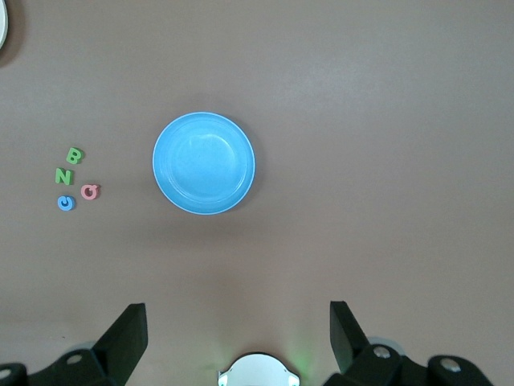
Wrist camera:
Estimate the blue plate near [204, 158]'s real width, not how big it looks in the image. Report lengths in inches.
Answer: ~7.8 in
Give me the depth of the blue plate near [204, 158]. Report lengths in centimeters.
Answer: ~61.4 cm
